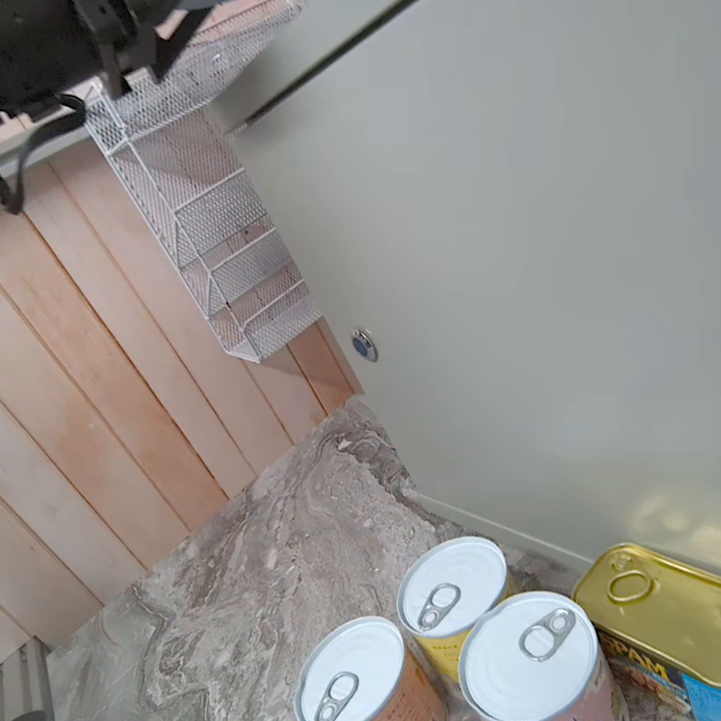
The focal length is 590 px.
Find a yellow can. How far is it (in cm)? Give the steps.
Pixel: (459, 582)
Endpoints: (420, 646), (487, 539)
Size in the image = sqrt((487 - 420)^2 + (646 - 539)^2) = 126 px
Physical size ≈ 7.7 cm
Distance from the camera = focal length * physical size / size in the image = 590 * 7.7 / 126 = 36.1 cm
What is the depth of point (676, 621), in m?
0.294
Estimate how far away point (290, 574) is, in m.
0.573
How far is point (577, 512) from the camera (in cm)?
36.7
